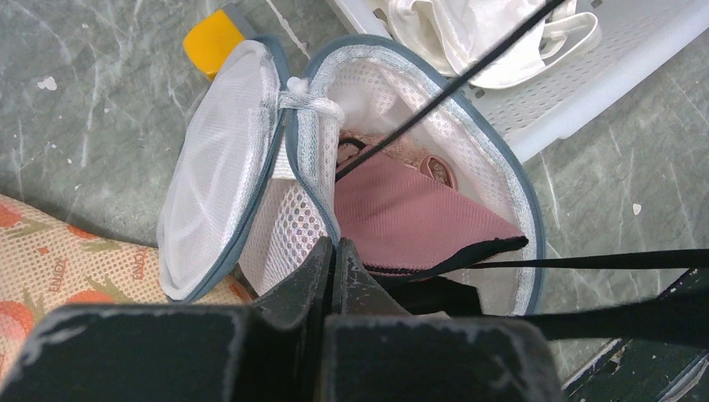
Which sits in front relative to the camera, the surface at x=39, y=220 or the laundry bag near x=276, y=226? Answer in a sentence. It's the laundry bag near x=276, y=226.
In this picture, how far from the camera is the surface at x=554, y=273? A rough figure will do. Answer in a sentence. It's 12 inches away.
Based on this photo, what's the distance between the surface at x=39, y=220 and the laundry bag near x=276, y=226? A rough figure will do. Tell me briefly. Best guess: 8 inches.
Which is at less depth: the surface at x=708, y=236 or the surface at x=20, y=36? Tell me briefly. Going with the surface at x=20, y=36.
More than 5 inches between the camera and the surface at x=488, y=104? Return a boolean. True
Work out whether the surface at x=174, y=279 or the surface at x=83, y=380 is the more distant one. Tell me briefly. Farther: the surface at x=174, y=279
